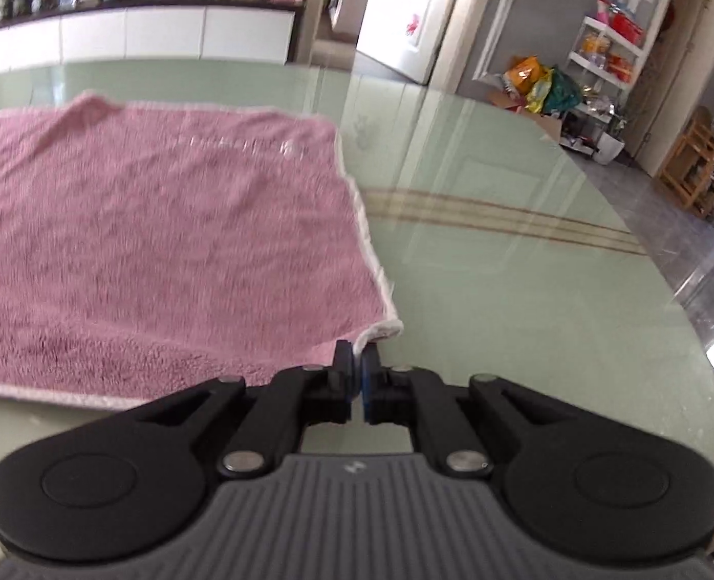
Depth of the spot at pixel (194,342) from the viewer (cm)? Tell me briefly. I'd estimate 18.0 cm.
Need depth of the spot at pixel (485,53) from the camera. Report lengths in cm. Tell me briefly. Approximately 163.9 cm.
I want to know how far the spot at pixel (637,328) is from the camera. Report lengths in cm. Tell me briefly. Roughly 27.3 cm from the viewpoint.
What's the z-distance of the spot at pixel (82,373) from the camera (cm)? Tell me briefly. Approximately 15.0 cm.
